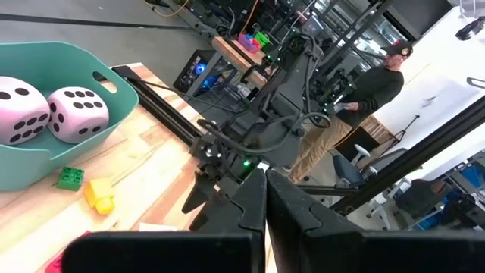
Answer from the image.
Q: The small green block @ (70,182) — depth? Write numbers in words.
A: forty centimetres
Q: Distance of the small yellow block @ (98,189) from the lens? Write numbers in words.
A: forty-one centimetres
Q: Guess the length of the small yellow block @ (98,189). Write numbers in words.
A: six centimetres
